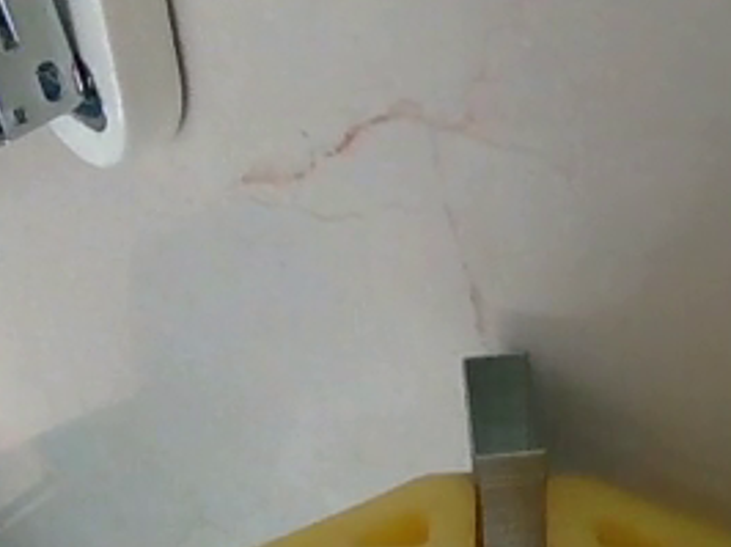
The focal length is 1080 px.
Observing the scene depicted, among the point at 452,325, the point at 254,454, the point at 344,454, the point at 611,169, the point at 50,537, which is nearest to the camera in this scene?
the point at 611,169

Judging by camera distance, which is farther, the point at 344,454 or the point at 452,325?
the point at 344,454

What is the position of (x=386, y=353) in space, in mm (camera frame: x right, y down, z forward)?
(2, 8, 116)

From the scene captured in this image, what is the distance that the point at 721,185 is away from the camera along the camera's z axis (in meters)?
0.07

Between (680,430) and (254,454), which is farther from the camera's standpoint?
(254,454)

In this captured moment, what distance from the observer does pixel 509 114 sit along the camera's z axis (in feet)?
0.27

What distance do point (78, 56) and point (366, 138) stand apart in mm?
39

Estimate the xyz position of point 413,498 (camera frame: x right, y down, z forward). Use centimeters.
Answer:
(0.4, 1.7, 8.7)

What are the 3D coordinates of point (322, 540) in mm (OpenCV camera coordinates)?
(-3, 19, 81)

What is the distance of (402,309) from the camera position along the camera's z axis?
0.11 m

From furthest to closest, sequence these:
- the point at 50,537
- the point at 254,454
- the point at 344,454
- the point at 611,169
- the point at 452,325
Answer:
the point at 50,537 > the point at 254,454 > the point at 344,454 > the point at 452,325 > the point at 611,169

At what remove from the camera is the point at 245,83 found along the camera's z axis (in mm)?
112

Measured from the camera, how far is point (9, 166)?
18.7cm

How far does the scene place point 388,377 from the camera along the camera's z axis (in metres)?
0.12

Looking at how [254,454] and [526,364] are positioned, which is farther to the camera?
[254,454]

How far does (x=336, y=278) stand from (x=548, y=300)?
0.03 m

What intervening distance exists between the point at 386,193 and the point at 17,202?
0.360ft

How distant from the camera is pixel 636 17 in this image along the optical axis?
68 millimetres

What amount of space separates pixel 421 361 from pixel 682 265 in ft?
0.13

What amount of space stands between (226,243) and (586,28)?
71mm

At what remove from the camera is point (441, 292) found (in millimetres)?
102

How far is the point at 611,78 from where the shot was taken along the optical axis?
72 mm

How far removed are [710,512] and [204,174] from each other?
70 mm
